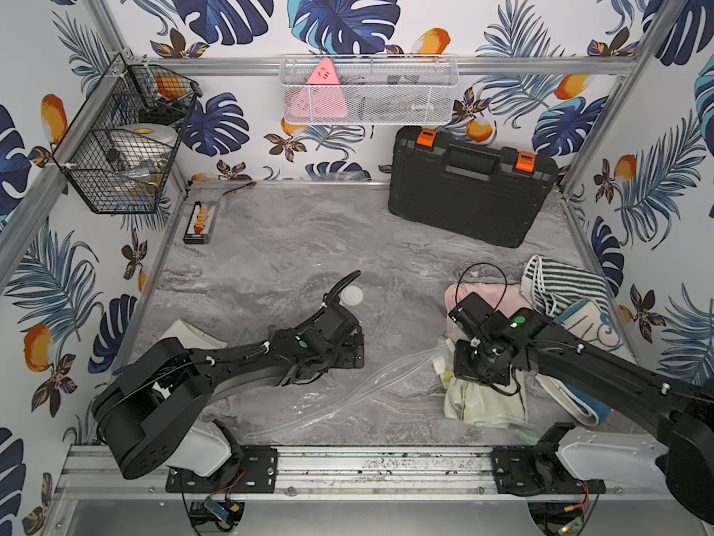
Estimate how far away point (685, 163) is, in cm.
81.8
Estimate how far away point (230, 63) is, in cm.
94.1
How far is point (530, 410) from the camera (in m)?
0.833
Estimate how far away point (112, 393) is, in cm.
45.8
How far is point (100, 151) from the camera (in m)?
0.816
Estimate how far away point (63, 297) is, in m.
0.768
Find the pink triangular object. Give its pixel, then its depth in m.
(323, 98), 0.911 m
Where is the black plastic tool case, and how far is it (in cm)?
(498, 196), 93.6 cm
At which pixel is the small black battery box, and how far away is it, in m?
(199, 226), 1.112 m
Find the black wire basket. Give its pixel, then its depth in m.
(114, 157), 0.859 m
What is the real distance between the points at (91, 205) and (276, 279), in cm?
43.0
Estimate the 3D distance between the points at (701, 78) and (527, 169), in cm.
35.3
